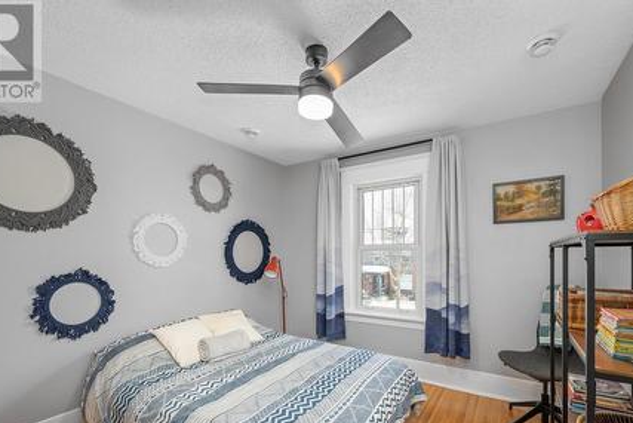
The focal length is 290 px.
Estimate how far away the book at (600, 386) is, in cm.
153.5
